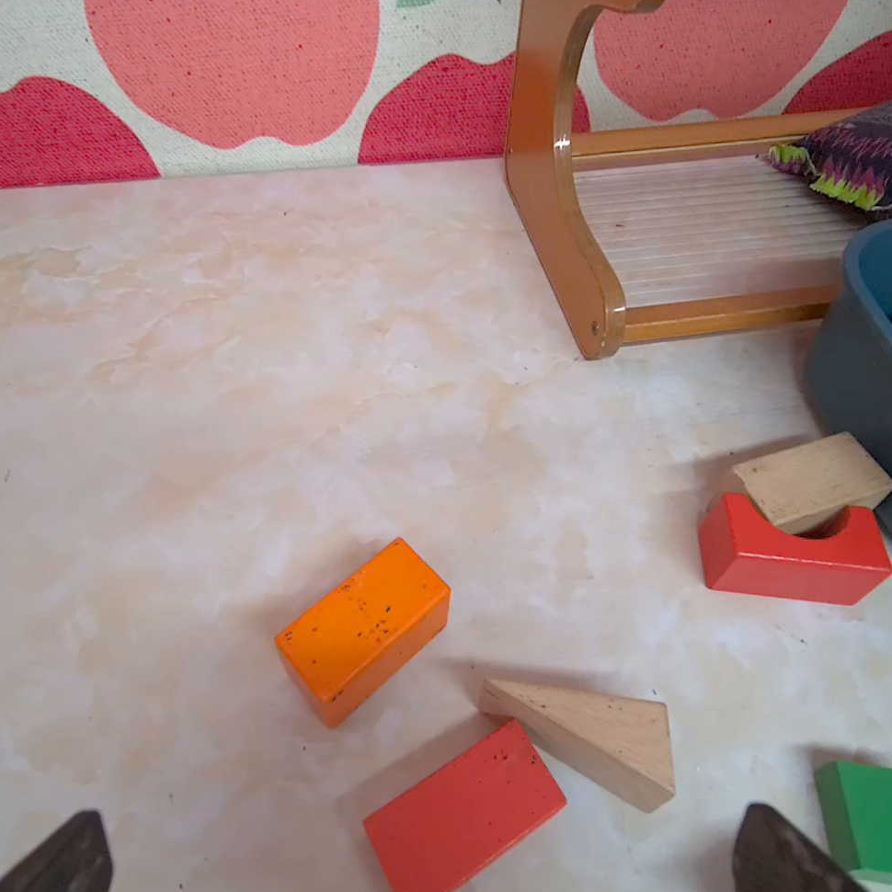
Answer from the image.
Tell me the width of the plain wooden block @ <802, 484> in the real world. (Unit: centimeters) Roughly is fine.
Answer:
3
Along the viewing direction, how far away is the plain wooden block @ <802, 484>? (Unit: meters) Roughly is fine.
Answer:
0.25
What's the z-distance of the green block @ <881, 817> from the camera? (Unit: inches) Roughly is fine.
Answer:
8
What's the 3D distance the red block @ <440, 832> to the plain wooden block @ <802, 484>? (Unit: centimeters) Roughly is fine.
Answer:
19
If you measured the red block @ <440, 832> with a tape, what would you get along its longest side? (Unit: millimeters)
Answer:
59
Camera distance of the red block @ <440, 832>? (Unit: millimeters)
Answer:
192
